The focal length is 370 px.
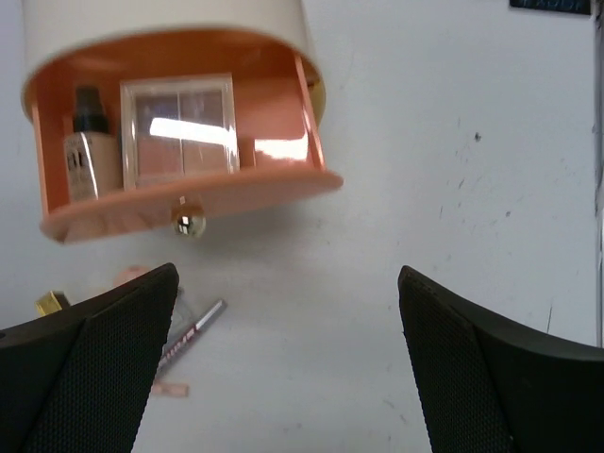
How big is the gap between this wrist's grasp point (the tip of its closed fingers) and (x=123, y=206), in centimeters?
11.6

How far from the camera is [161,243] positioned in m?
0.443

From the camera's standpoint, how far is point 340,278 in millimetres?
434

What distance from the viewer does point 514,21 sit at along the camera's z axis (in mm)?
488

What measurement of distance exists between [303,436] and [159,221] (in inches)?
11.64

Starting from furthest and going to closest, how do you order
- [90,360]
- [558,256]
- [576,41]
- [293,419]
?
[576,41] → [558,256] → [293,419] → [90,360]

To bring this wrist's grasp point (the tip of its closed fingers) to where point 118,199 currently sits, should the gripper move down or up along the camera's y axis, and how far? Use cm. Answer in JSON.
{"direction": "up", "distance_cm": 3.4}

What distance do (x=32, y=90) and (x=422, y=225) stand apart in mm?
392

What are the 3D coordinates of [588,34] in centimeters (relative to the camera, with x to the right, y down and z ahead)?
(37.7, -26.1, 48.3)

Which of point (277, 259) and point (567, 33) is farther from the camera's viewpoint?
point (567, 33)

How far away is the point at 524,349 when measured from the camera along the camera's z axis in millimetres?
70

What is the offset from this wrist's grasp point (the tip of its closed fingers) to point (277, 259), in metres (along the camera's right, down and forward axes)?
(-0.022, 0.015, 0.289)

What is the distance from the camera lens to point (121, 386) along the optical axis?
0.103m

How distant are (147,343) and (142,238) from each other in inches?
14.01

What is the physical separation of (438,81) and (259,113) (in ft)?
0.999

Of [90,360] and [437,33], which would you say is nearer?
[90,360]

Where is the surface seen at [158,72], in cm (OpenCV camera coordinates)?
(-10.2, -11.3, 25.9)

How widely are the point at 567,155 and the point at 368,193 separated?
256mm

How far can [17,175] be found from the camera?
45.9 centimetres

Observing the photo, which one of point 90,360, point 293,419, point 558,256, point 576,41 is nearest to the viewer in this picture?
point 90,360

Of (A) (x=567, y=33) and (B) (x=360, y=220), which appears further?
(A) (x=567, y=33)

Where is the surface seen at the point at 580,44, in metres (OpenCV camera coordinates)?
(0.366, -0.246, 0.481)

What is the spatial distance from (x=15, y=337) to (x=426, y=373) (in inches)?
4.28

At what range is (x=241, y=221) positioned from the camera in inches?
17.58

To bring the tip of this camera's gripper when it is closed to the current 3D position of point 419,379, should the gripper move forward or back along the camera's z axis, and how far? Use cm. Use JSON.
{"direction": "back", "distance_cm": 2.7}

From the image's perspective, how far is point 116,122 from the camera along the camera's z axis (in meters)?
0.265

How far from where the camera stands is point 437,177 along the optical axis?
17.84 inches
